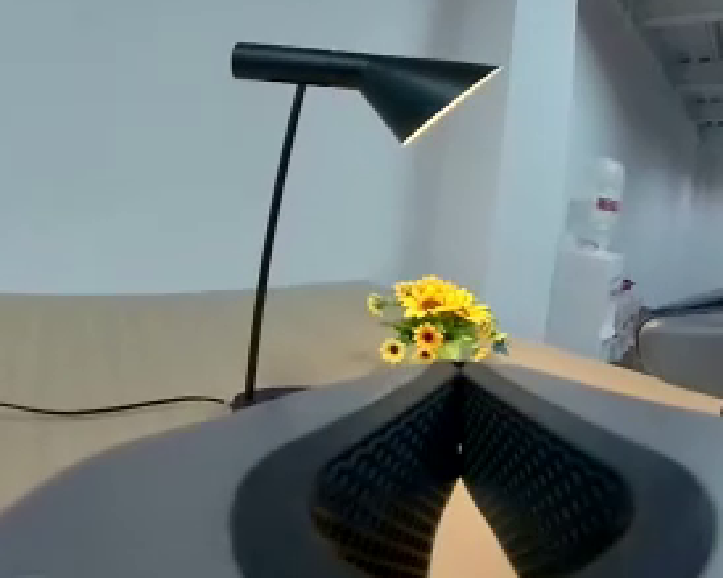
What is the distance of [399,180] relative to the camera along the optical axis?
124.8cm

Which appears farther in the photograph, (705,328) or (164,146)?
(164,146)

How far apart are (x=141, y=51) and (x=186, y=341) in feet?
1.922

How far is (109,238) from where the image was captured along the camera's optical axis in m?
0.810

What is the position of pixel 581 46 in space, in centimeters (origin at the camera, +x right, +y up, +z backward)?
(138.6, 150.9, -194.2)

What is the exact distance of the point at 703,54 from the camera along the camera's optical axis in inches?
113.68

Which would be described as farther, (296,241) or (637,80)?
(637,80)

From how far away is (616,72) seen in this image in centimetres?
232.4

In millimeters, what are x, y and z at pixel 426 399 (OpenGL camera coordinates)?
(15, -28, -102)

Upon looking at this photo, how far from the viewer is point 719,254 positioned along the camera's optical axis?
392.8cm

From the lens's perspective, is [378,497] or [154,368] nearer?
[378,497]

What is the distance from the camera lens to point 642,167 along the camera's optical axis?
2961 mm

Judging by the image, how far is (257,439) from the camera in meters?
0.084

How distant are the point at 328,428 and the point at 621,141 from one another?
340.3 cm

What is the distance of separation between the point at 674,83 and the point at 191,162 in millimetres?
5167

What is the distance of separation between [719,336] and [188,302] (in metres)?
0.924

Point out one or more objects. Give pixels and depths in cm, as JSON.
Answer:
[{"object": "lamp", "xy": [394, 85], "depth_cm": 37.5}]

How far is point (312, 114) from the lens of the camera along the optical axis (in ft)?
3.265
